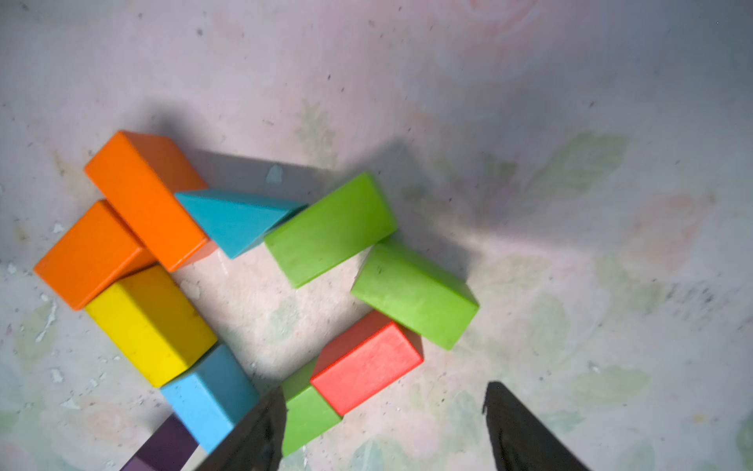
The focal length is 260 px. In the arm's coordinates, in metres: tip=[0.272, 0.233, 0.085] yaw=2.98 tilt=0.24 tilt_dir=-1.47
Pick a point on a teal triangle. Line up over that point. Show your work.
Teal triangle: at (237, 220)
Going straight down, the gripper lands at: (384, 322)
Error right in the image ≈ -0.073 m
Error up in the image ≈ 0.050 m
Image right, in the arm's axes = (cos(yaw), sin(yaw)) = (cos(2.98), sin(2.98)) = (-0.987, 0.161)
Image up, in the arm's axes = (-sin(yaw), cos(yaw)) = (-0.161, -0.987)
Move = error right × image right + error up × image up = -0.073 × (-0.987, 0.161) + 0.050 × (-0.161, -0.987) = (0.064, -0.061) m
Target = tip + move = (0.272, 0.233) + (0.064, -0.061) = (0.336, 0.172) m
Distance to move = √(0.064² + (-0.061)²) = 0.088 m
Lined up before the move (within 0.02 m)? 0.088 ≥ 0.02, so no
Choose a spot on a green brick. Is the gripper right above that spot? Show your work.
Green brick: at (330, 229)
Going straight down, the gripper lands at: (384, 322)
Error right in the image ≈ -0.027 m
Error up in the image ≈ 0.047 m
Image right, in the arm's axes = (cos(yaw), sin(yaw)) = (cos(2.98), sin(2.98)) = (-0.987, 0.161)
Image up, in the arm's axes = (-sin(yaw), cos(yaw)) = (-0.161, -0.987)
Move = error right × image right + error up × image up = -0.027 × (-0.987, 0.161) + 0.047 × (-0.161, -0.987) = (0.019, -0.051) m
Target = tip + move = (0.272, 0.233) + (0.019, -0.051) = (0.291, 0.182) m
Distance to move = √(0.019² + (-0.051)²) = 0.054 m
Lined up (within 0.02 m)? 0.054 ≥ 0.02, so no
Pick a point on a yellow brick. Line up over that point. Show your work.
Yellow brick: at (150, 325)
Going straight down, the gripper lands at: (384, 322)
Error right in the image ≈ -0.132 m
Error up in the image ≈ -0.007 m
Image right, in the arm's axes = (cos(yaw), sin(yaw)) = (cos(2.98), sin(2.98)) = (-0.987, 0.161)
Image up, in the arm's axes = (-sin(yaw), cos(yaw)) = (-0.161, -0.987)
Move = error right × image right + error up × image up = -0.132 × (-0.987, 0.161) + (-0.007) × (-0.161, -0.987) = (0.131, -0.014) m
Target = tip + move = (0.272, 0.233) + (0.131, -0.014) = (0.403, 0.219) m
Distance to move = √(0.131² + (-0.014)²) = 0.132 m
Lined up before the move (within 0.02 m)? 0.132 ≥ 0.02, so no
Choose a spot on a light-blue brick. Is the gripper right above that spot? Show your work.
Light-blue brick: at (212, 395)
Going straight down, the gripper lands at: (384, 322)
Error right in the image ≈ -0.103 m
Error up in the image ≈ -0.050 m
Image right, in the arm's axes = (cos(yaw), sin(yaw)) = (cos(2.98), sin(2.98)) = (-0.987, 0.161)
Image up, in the arm's axes = (-sin(yaw), cos(yaw)) = (-0.161, -0.987)
Move = error right × image right + error up × image up = -0.103 × (-0.987, 0.161) + (-0.050) × (-0.161, -0.987) = (0.110, 0.033) m
Target = tip + move = (0.272, 0.233) + (0.110, 0.033) = (0.382, 0.266) m
Distance to move = √(0.110² + 0.033²) = 0.115 m
Lined up (within 0.02 m)? 0.115 ≥ 0.02, so no
